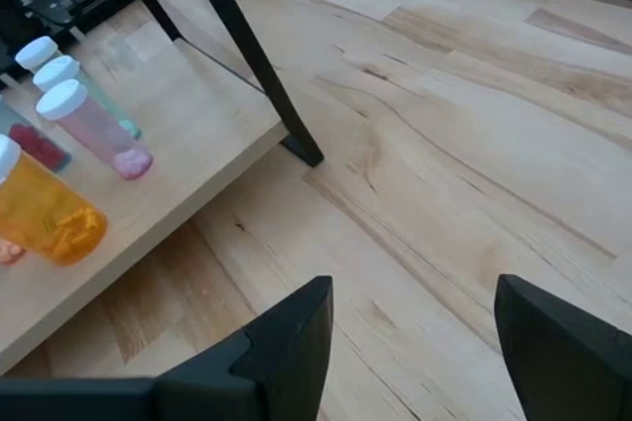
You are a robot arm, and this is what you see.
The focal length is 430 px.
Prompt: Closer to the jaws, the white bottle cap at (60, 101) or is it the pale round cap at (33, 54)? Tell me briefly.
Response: closer: the white bottle cap

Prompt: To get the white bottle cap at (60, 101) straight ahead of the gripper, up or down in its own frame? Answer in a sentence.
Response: The gripper should go up.

